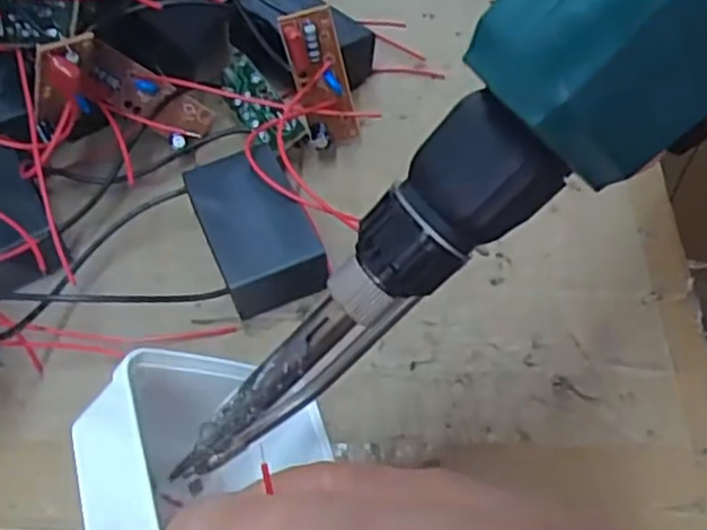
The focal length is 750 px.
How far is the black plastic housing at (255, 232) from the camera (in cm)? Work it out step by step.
Edge pixels: (227, 156), (290, 303)
Actual size ≈ 4.7 cm
Size in the image = √((290 − 227)² + (303 − 156)²) = 160 px
Depth = focal length × actual size ÷ size in the image = 750 × 4.7 ÷ 160 = 22.0 cm
